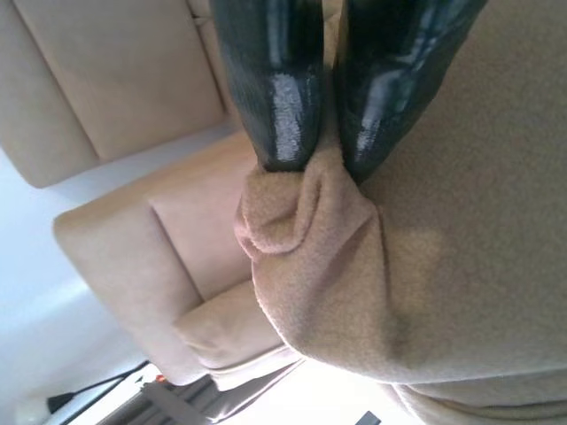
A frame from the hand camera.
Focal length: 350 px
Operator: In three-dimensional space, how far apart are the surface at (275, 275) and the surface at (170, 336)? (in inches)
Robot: approximately 35.9 in
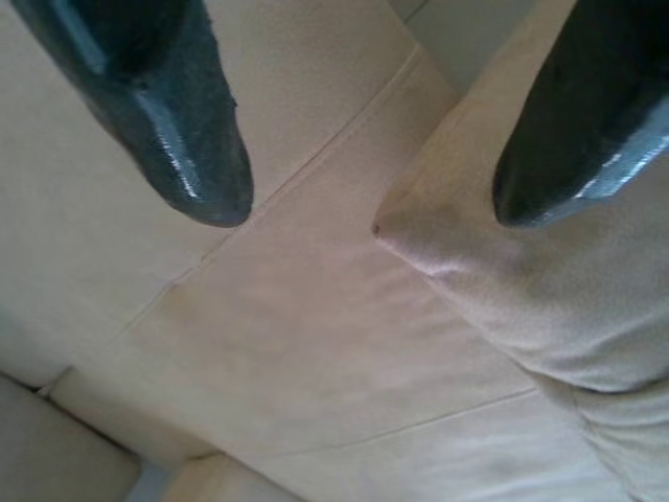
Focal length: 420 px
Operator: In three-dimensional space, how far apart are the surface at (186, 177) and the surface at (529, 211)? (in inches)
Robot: approximately 2.9 in
